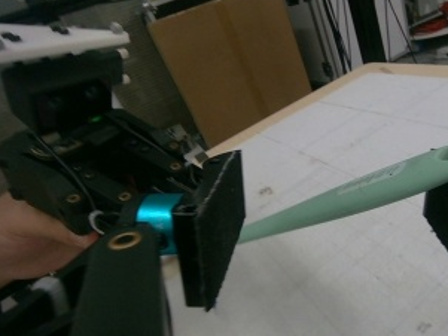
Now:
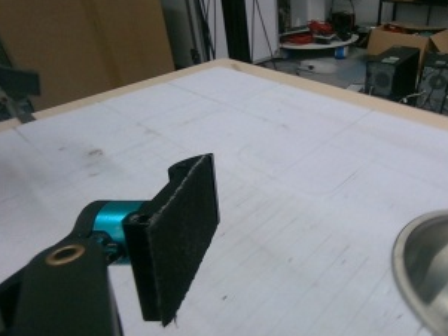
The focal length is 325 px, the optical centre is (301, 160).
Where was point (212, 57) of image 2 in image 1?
[347, 65]
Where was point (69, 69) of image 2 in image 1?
[225, 103]
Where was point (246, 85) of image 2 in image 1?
[408, 89]
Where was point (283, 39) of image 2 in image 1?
[413, 31]
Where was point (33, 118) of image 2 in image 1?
[207, 156]
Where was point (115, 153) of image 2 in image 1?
[285, 190]
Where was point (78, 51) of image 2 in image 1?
[230, 86]
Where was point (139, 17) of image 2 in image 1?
[274, 44]
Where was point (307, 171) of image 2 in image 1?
out of view
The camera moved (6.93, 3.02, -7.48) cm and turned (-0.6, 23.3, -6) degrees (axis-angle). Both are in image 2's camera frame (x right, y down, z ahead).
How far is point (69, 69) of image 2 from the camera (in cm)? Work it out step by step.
Same point in image 1: (225, 103)
Lens distortion: small
Without the rotation = (225, 103) rotated by (0.6, -23.3, 6) degrees = (70, 70)
Shift in x = 70 - 69 = 1 px, too small to triangulate
Estimated depth: about 170.2 cm
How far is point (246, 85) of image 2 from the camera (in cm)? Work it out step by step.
Same point in image 1: (408, 89)
Lens distortion: small
Without the rotation = (408, 89) rotated by (0.6, -23.3, 6) degrees = (279, 93)
Shift in x = 279 - 246 = 33 px
Pixels from centre = 279 - 301 = -22 px
Depth = (focal length * move right - pixels from centre * move ahead) / shift = (325 * 6.93 - (-22) * (-7.48)) / 33 = (2252.25 - 164.56) / 33 = 2087.69 / 33 = 63.3 cm
